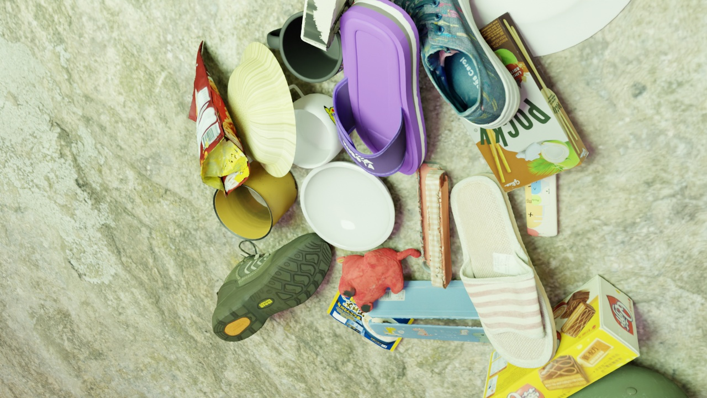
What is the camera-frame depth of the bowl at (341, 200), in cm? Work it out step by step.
Edge pixels: (300, 205), (394, 205)
Real span across the line of sight ≈ 14.1 cm
Span in pixels = 394 − 300 = 94 px
Focal length ≈ 510 px
Distance from the camera = focal length × real span / span in pixels = 510 × 14.1 / 94 = 76.5 cm
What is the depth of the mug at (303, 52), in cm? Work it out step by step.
Edge pixels: (267, 43), (341, 43)
Real span across the line of sight ≈ 9.2 cm
Span in pixels = 341 − 267 = 74 px
Distance from the camera = focal length × real span / span in pixels = 510 × 9.2 / 74 = 63.4 cm
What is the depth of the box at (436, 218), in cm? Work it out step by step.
Edge pixels: (432, 164), (437, 287)
Real span across the line of sight ≈ 17.6 cm
Span in pixels = √((437 − 432)² + (287 − 164)²) = 123 px
Distance from the camera = focal length × real span / span in pixels = 510 × 17.6 / 123 = 73.0 cm
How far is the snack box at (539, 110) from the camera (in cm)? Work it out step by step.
Edge pixels: (481, 28), (563, 171)
Real span across the line of sight ≈ 19.3 cm
Span in pixels = √((563 − 481)² + (171 − 28)²) = 165 px
Distance from the camera = focal length × real span / span in pixels = 510 × 19.3 / 165 = 59.7 cm
